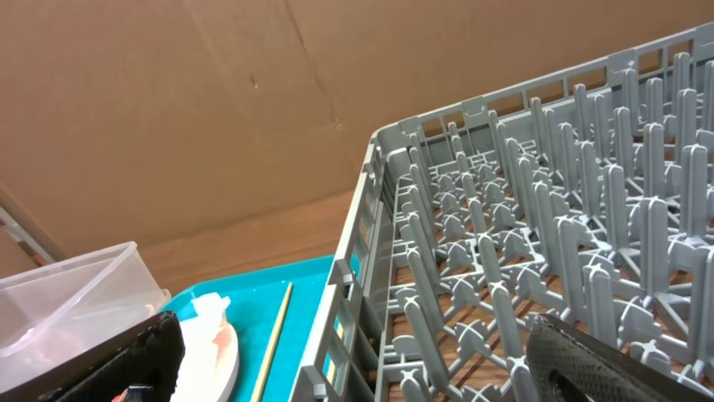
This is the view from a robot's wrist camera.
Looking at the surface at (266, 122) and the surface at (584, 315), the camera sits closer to the surface at (584, 315).
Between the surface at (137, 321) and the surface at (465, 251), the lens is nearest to the surface at (465, 251).
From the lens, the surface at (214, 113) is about 61.9 cm away.
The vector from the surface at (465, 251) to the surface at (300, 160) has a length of 36.4 cm.
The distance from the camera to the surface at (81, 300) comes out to 40.3 cm.
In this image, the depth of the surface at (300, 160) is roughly 63.6 cm.
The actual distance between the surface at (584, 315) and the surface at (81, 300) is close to 49.8 cm.
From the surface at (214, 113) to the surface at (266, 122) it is 9.2 cm.
